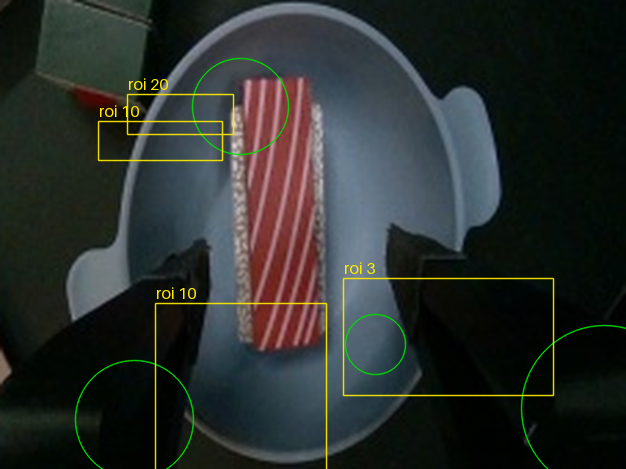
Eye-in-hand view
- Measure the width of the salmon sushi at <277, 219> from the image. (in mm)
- ~37 millimeters
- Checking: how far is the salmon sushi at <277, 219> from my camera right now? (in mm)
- ~178 millimeters
